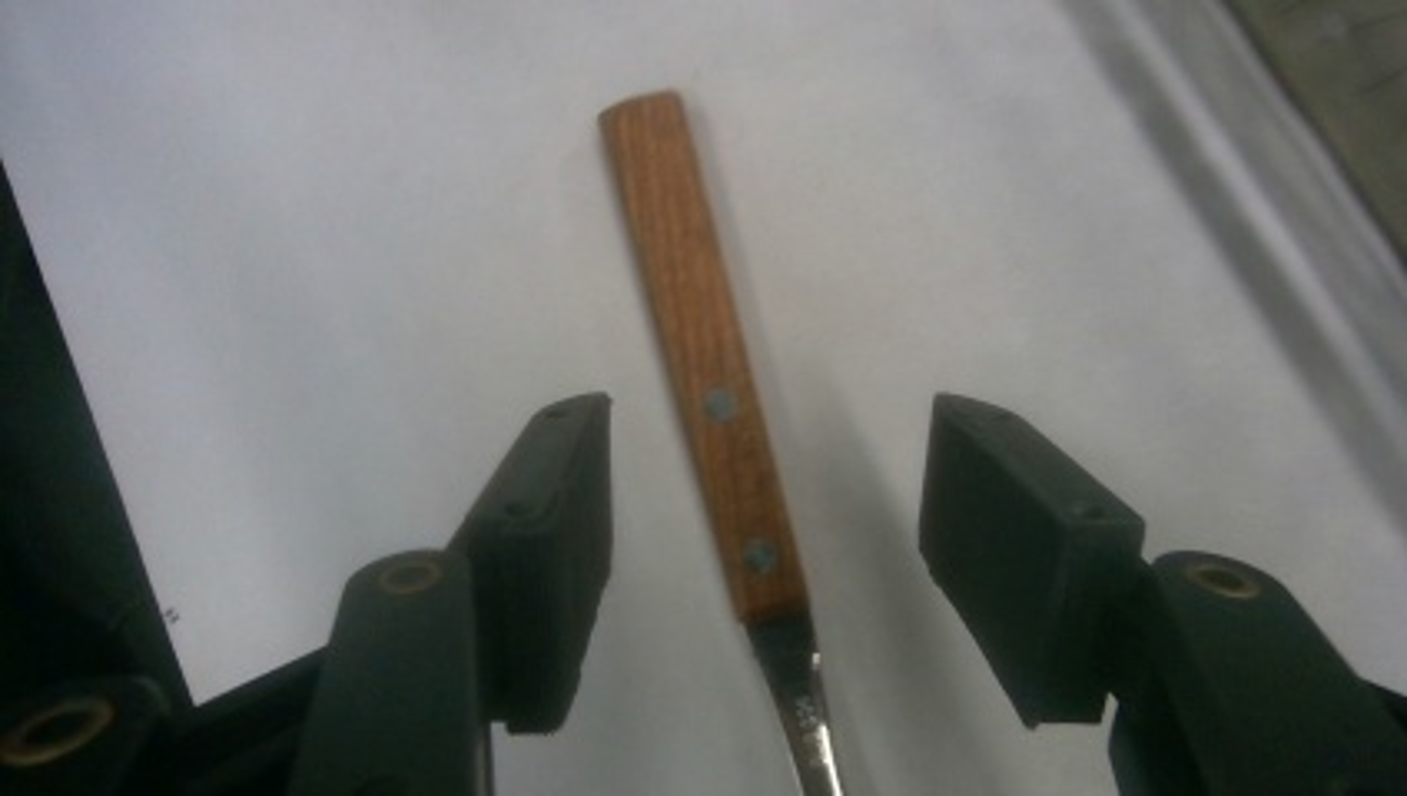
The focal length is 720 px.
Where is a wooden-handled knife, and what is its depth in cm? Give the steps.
Location: (708, 353)
Edges: (691, 458), (767, 438)
Apparent size = √((767 − 691)² + (458 − 438)²) = 79 px
Physical size ≈ 1.4 cm
Distance from the camera = focal length × physical size ÷ apparent size = 720 × 1.4 ÷ 79 = 12.8 cm
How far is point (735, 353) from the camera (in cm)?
12.8
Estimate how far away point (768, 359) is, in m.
0.137
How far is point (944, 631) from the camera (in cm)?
12.9
